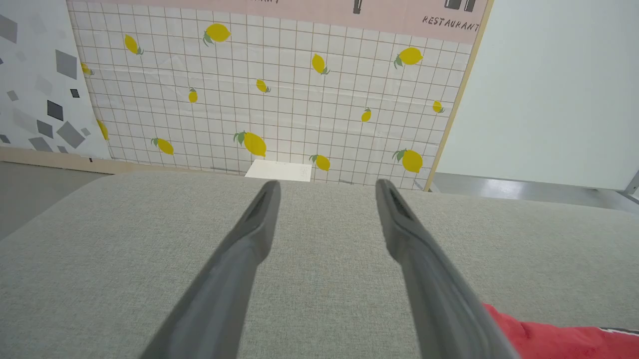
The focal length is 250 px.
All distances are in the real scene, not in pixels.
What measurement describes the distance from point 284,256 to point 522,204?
1.461ft

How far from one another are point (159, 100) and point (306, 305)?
90.7cm

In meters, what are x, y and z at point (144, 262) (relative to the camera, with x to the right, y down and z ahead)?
(-0.176, 0.093, 0.238)

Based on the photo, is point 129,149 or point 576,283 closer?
point 576,283

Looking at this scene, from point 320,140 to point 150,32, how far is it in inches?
25.06

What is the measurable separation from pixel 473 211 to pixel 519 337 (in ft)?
0.708

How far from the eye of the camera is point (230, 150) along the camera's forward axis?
92.8 cm

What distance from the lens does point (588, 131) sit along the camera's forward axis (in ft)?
3.385

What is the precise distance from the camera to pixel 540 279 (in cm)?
25.9

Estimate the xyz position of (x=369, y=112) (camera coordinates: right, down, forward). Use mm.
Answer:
(175, -200, 842)

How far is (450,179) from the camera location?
1.161m

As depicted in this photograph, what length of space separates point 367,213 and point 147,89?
2.890 feet

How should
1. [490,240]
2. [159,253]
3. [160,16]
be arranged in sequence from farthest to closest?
[160,16]
[490,240]
[159,253]

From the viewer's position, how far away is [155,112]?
863 millimetres

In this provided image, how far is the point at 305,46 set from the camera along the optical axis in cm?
74.7

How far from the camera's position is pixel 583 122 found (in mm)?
1014

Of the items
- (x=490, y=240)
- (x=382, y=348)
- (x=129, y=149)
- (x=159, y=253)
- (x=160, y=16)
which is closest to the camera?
(x=382, y=348)

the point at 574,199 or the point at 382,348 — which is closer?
the point at 382,348

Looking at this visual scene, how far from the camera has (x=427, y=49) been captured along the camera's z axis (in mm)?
746

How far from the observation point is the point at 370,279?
24.2cm

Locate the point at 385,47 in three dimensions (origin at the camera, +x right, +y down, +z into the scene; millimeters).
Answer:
(206, -380, 746)

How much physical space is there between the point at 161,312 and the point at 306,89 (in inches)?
28.84

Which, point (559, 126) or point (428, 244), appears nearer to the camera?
point (428, 244)
